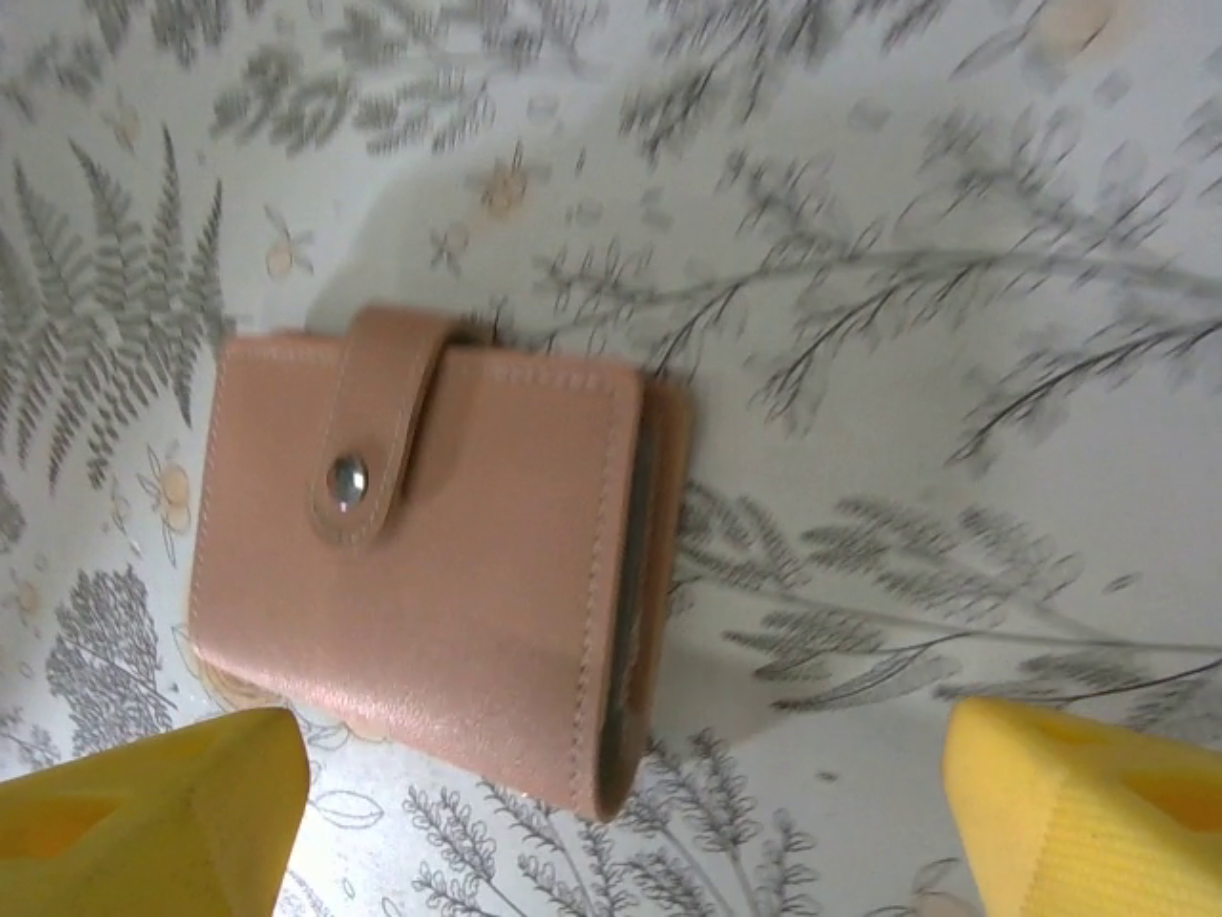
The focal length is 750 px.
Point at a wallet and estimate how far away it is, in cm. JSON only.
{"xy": [440, 511], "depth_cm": 13.2}
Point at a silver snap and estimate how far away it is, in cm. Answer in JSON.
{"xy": [350, 476], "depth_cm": 13.6}
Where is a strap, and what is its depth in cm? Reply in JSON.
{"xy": [392, 352], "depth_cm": 13.4}
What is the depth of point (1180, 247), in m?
0.098
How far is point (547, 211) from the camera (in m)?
0.142
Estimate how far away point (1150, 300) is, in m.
0.099
